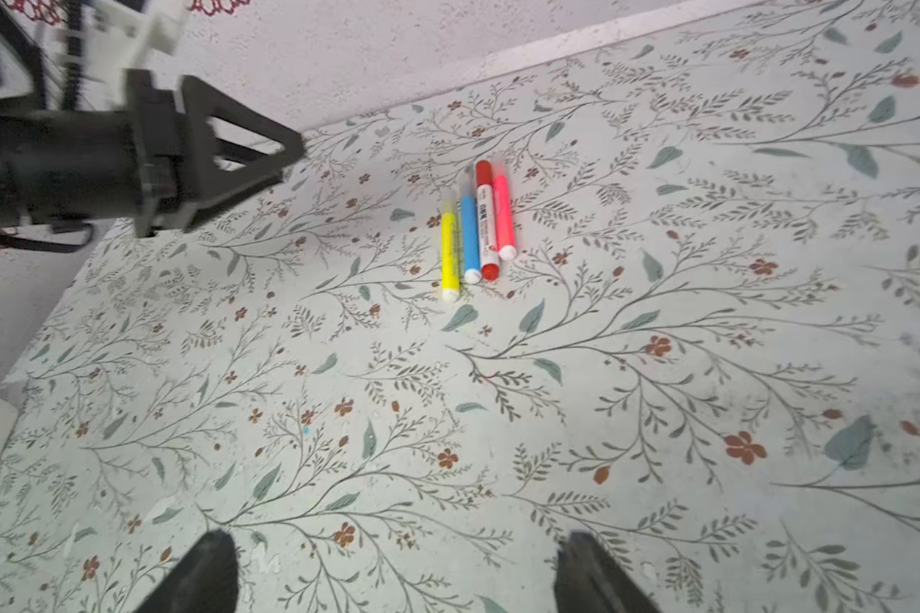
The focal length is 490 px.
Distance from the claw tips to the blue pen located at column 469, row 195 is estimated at 44.5 centimeters.
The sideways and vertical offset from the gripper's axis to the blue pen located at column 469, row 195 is 7.9 centimeters to the right and 7.0 centimeters down.
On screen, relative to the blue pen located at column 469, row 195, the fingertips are lower.
